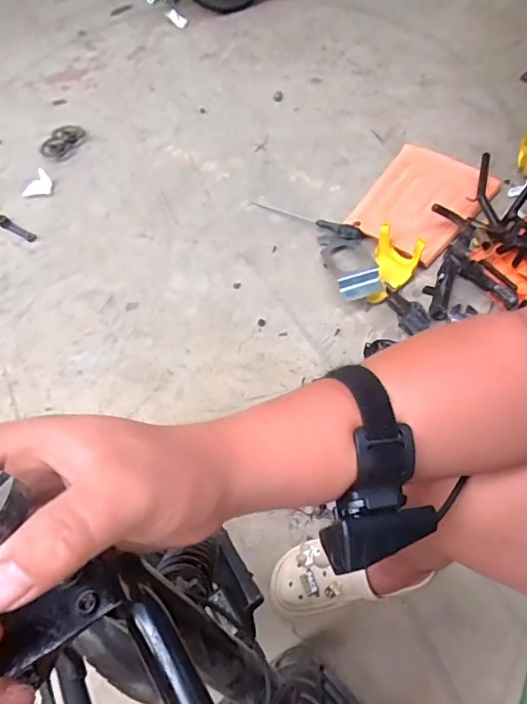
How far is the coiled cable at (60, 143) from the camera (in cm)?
139.0
